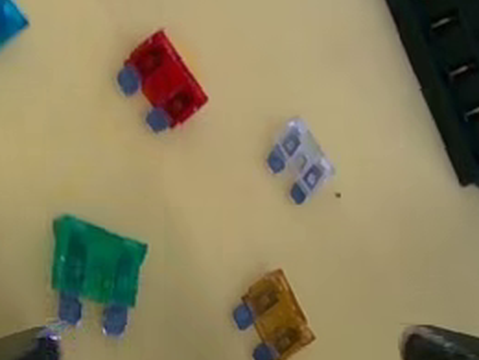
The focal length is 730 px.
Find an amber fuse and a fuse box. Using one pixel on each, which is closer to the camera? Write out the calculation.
Amber fuse: pixel (279, 312), depth ≈ 16.0 cm
Fuse box: pixel (468, 41), depth ≈ 24.4 cm
Comparison: 16.0 < 24.4
Closer: amber fuse
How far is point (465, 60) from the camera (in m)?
0.245
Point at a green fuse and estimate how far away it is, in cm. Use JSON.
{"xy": [96, 259], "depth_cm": 12.8}
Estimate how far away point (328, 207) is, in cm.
19.4
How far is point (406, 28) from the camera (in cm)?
24.7
